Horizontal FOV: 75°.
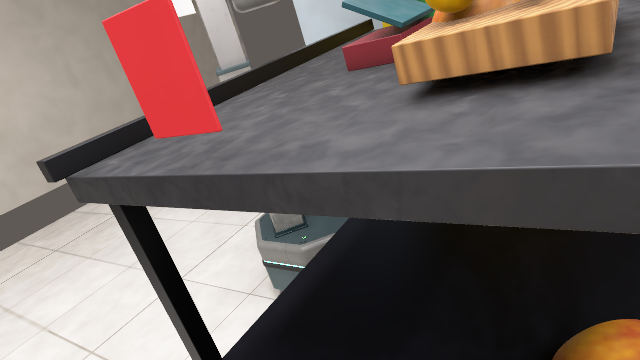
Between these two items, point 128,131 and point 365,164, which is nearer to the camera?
point 365,164

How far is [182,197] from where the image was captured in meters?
0.546

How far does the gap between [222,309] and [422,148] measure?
162.6cm

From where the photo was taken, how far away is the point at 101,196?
675mm

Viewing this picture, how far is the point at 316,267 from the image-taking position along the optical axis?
3.749 ft

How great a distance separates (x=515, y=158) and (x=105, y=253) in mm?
2916

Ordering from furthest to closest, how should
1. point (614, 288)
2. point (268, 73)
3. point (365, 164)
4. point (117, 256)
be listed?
point (117, 256)
point (268, 73)
point (614, 288)
point (365, 164)

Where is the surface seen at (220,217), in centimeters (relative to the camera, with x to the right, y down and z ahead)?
(-64.4, 24.3, 272.7)

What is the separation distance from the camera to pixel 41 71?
4846 mm

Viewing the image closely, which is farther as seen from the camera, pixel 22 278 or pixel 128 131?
pixel 22 278

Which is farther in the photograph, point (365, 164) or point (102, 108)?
point (102, 108)

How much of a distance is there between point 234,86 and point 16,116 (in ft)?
15.828

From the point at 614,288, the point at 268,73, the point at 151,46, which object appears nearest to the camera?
the point at 151,46

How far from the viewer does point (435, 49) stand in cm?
48.4

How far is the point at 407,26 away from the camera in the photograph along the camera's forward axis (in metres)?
0.849

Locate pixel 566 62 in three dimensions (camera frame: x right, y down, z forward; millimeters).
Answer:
(283, -135, 484)

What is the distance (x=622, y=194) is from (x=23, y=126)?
223.62 inches

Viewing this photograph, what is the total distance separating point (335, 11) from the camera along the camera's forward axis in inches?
90.35

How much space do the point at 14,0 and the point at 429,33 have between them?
18.697 feet

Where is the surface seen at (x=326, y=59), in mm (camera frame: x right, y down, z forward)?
(18, -331, 1159)

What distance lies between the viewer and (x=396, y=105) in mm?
527

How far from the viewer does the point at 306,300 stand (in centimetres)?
102.6

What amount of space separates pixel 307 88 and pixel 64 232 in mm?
3303
